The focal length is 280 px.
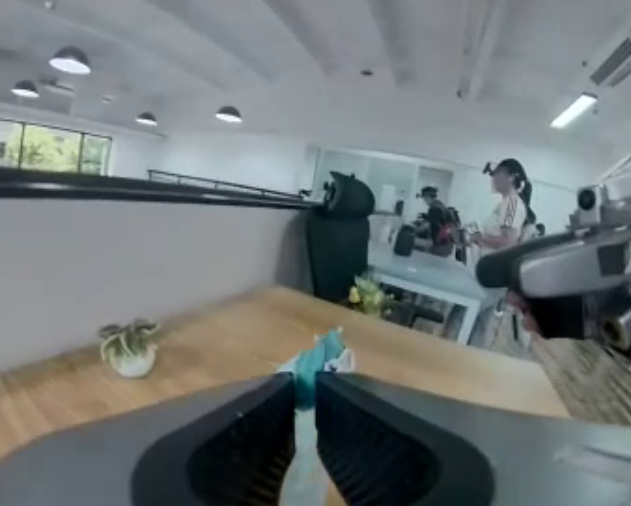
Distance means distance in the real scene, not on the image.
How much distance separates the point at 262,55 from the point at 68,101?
433.0 cm

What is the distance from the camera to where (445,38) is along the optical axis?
10.775 ft

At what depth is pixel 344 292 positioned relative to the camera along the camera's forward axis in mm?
1094

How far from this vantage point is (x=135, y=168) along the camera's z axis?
6.05 metres

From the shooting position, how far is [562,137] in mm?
4072

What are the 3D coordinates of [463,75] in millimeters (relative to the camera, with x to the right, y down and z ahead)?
(2429, -2861, 3813)

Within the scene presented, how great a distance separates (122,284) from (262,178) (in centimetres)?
600.6

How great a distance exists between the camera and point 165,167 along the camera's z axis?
6.15 meters

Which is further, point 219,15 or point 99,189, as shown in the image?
point 219,15

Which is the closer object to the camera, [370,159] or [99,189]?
[99,189]

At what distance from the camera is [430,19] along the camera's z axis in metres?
2.96

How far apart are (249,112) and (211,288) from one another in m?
6.36

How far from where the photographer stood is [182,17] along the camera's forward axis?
11.092 feet

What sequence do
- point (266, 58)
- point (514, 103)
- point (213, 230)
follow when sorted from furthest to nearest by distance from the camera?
point (266, 58) > point (514, 103) > point (213, 230)

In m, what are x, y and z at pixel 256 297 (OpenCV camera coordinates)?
(-0.160, 0.123, 0.756)

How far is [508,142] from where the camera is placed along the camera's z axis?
453.6cm

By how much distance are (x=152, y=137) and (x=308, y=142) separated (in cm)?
393.5

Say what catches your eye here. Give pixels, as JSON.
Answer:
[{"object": "thin pouch", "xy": [297, 486]}]
